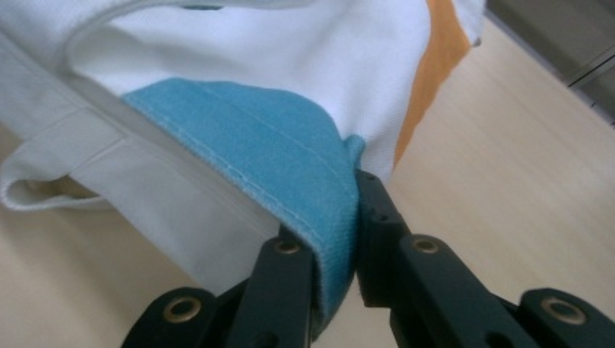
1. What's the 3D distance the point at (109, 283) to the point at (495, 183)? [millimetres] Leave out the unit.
264
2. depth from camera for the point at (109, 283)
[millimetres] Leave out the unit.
124
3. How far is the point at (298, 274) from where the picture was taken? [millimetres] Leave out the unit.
63
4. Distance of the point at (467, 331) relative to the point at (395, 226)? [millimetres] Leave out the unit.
30
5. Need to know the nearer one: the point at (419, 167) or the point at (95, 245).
point at (95, 245)
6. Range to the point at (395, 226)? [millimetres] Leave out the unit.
76
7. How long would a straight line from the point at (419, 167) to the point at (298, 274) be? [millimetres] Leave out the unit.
184
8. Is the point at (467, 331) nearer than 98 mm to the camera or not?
yes
